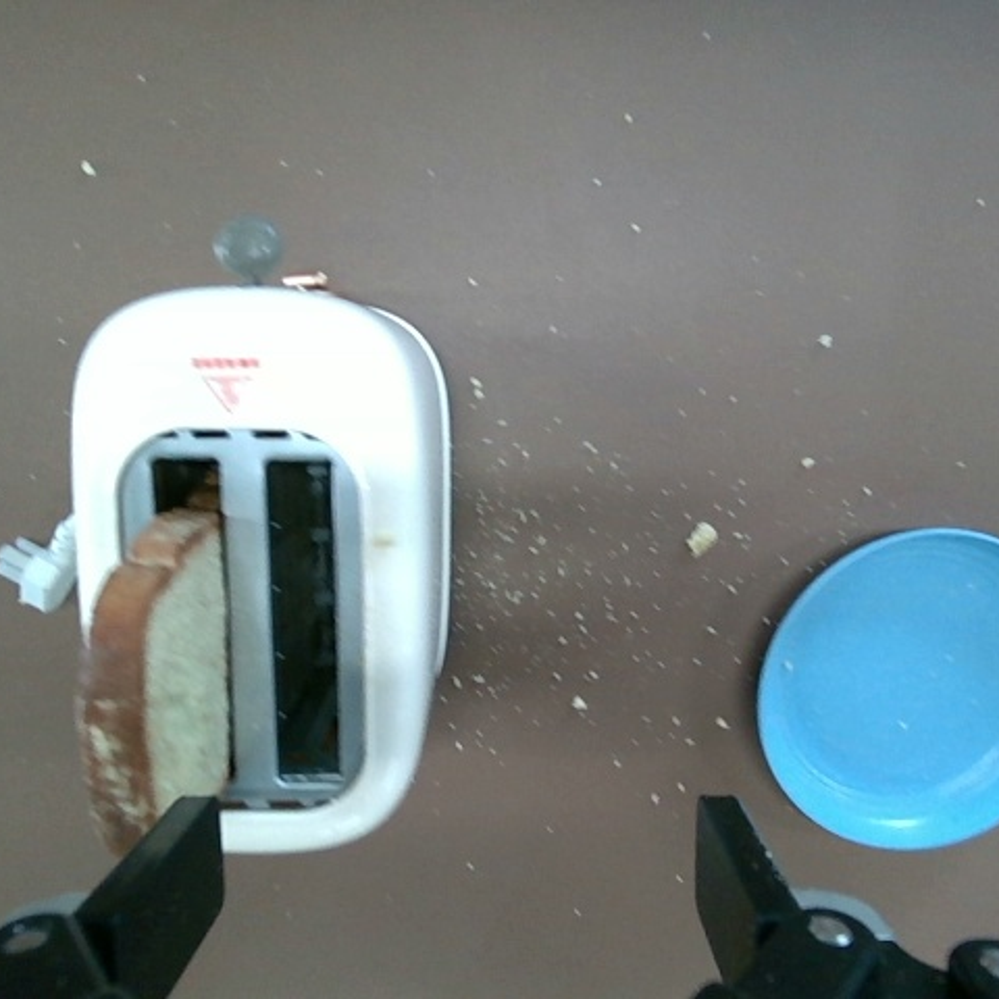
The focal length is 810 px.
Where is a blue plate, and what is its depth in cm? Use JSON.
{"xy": [925, 685], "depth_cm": 48.4}
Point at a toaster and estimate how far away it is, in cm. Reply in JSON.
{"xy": [294, 396], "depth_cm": 28.7}
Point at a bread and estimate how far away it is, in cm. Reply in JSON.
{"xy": [152, 712], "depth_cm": 24.0}
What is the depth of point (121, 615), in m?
0.234
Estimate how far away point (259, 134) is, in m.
0.422
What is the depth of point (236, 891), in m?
0.496
